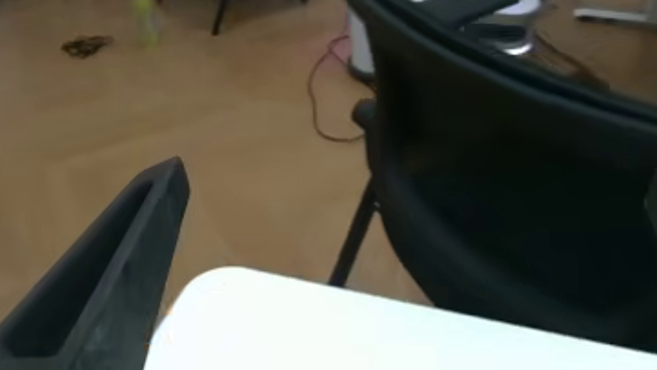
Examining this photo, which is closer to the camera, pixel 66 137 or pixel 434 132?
pixel 434 132

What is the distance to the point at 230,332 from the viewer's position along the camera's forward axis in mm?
352

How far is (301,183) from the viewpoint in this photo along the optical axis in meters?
1.554

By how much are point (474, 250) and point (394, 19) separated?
283 mm

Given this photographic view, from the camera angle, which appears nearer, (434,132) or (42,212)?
(434,132)

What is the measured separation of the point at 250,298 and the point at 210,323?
0.029 metres

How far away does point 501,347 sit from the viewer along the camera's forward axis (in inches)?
13.12

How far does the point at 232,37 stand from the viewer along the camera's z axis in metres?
2.205

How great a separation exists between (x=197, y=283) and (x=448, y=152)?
0.326 m

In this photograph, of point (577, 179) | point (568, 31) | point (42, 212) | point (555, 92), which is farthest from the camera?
point (568, 31)

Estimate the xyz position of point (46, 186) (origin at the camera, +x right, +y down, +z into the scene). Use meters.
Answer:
(-0.744, 0.006, 1.601)

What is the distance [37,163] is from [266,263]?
30.82 inches

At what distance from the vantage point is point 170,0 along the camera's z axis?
2.467 metres

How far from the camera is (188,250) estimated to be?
4.558 feet

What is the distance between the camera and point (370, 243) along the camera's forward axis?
1.398 metres

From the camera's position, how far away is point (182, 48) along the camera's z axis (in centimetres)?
215.7

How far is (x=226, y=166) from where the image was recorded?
63.94 inches

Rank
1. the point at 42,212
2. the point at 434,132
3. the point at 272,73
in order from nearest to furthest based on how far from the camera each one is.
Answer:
1. the point at 434,132
2. the point at 42,212
3. the point at 272,73

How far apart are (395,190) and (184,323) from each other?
0.409 meters

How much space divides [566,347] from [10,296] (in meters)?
1.299

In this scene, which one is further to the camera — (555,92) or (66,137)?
(66,137)

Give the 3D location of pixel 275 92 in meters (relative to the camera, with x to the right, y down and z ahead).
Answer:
(-0.165, -0.295, 1.904)

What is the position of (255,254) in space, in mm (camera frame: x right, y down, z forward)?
(-166, 161, 1370)
